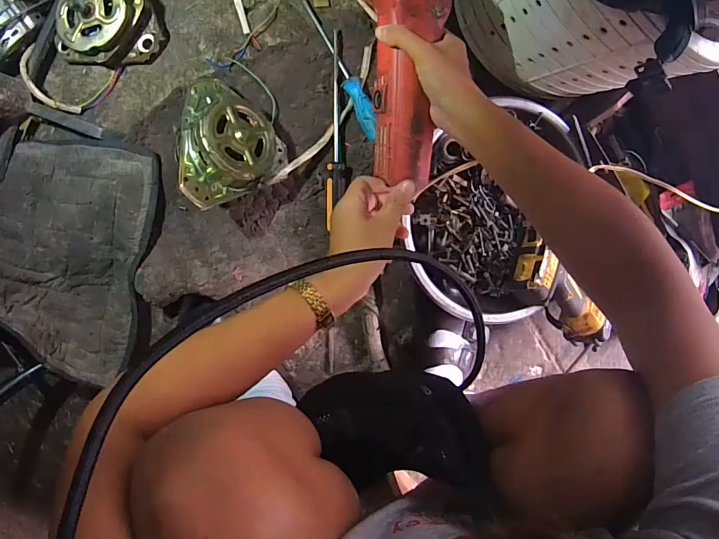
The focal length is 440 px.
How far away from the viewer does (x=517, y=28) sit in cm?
43.3

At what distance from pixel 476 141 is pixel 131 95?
0.480m

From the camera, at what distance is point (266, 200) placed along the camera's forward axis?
58.8 centimetres

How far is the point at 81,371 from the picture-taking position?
20.58 inches

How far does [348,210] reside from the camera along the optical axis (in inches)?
16.30

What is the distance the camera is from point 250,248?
58.8cm

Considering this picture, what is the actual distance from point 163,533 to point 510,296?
1.610ft

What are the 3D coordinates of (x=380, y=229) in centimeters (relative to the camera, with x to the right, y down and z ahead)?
(2.0, -3.7, 40.7)

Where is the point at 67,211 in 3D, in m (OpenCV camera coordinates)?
(-0.398, -0.069, 0.504)

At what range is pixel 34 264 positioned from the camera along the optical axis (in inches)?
19.37

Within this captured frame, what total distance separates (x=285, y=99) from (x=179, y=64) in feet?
0.543

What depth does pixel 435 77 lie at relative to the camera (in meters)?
0.358

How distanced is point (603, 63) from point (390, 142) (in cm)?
25.8

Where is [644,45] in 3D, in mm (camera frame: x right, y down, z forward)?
(274, -199, 311)

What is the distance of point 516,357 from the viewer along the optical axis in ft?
2.324

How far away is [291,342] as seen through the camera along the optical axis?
365 mm
